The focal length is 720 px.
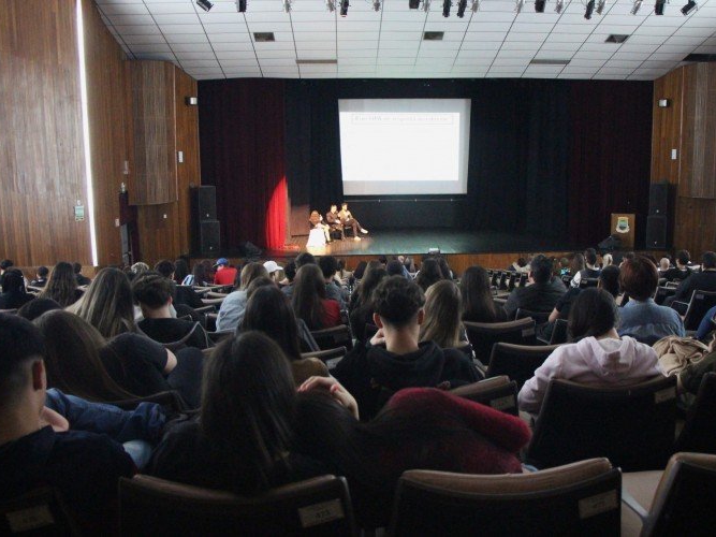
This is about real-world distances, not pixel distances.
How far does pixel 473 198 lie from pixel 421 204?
1.27 m

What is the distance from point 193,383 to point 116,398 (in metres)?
0.40

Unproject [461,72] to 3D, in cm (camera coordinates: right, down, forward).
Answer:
(208, -396, 1441)

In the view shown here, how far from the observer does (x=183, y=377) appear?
110 inches

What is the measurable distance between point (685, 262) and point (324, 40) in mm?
7320

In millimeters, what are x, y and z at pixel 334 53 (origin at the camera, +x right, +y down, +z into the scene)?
(-429, -3937, 13116)

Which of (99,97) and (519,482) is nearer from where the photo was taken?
(519,482)

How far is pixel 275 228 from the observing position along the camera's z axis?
15.2 meters

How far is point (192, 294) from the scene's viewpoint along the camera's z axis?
576cm

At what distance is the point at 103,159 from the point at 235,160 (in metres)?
4.48

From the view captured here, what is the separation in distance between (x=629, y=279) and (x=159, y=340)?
103 inches

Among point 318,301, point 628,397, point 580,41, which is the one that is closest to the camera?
point 628,397

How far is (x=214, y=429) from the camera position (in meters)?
1.53

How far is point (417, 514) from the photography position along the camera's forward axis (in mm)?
1464

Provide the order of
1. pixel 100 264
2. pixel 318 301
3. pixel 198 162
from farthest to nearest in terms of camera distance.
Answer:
pixel 198 162 → pixel 100 264 → pixel 318 301

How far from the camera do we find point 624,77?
14.9 meters

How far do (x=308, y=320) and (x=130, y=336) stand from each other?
1.76m

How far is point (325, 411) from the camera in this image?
1.62 metres

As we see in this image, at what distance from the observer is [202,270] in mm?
8205

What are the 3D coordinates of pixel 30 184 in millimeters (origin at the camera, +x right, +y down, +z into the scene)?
(-4234, -1091, 9415)

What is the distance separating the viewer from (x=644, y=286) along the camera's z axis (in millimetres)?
4037

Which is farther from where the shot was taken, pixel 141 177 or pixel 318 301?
pixel 141 177
